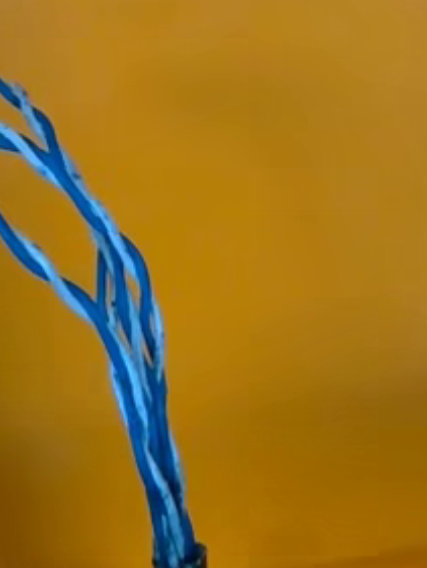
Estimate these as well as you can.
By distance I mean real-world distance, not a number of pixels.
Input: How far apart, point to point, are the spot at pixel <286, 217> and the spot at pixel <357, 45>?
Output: Approximately 1.4 in
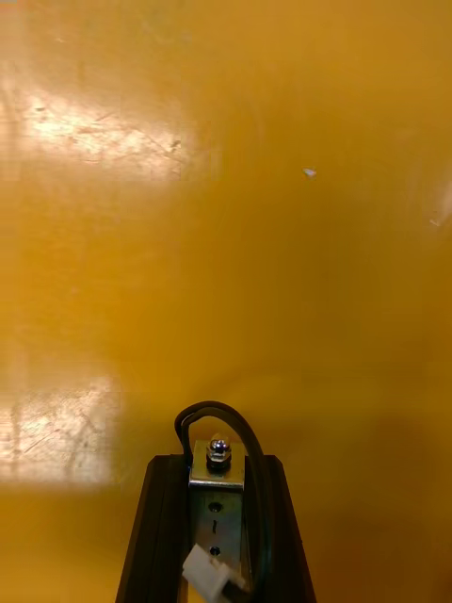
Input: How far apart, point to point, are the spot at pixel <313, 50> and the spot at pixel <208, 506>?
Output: Approximately 4.3 in
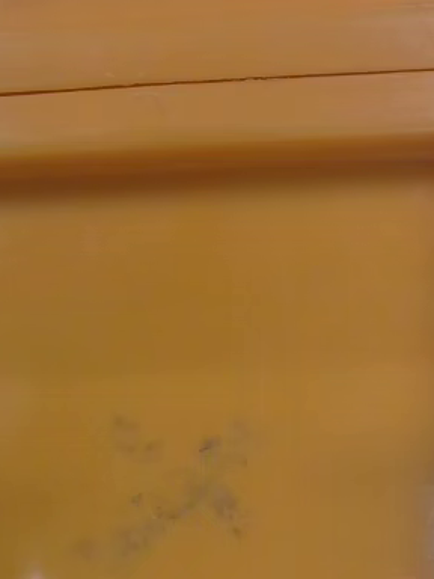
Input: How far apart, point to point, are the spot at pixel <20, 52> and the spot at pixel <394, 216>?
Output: Approximately 5.6 in
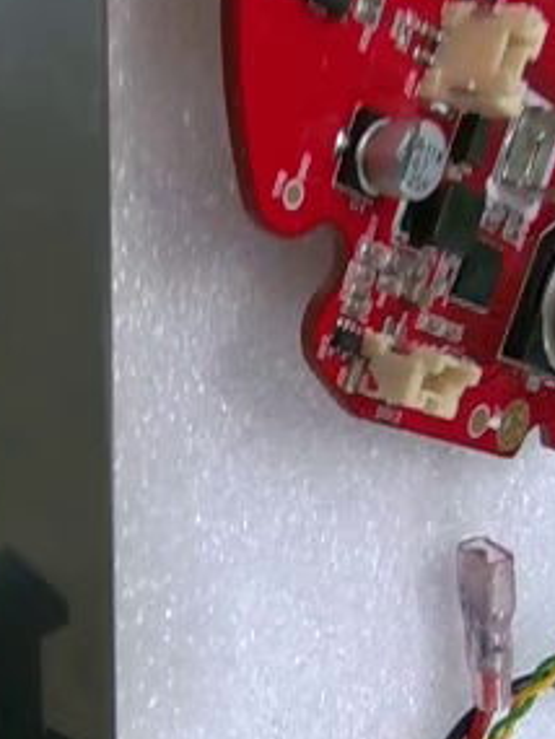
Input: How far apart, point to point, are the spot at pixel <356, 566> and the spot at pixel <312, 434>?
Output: Approximately 0.8 in
